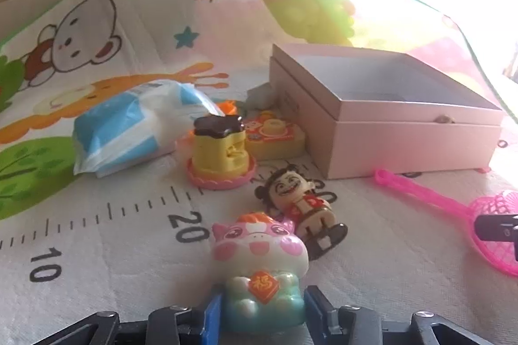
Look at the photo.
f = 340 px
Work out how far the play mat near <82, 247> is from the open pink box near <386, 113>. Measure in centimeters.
23.7 centimeters
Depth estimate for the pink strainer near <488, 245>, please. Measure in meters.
0.192 meters
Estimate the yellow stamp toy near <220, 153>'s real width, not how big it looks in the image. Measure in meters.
0.043 meters
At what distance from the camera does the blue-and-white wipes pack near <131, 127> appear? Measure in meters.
0.228 meters
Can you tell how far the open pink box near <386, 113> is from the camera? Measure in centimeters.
23.6 centimeters
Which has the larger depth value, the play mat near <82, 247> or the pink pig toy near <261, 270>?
the play mat
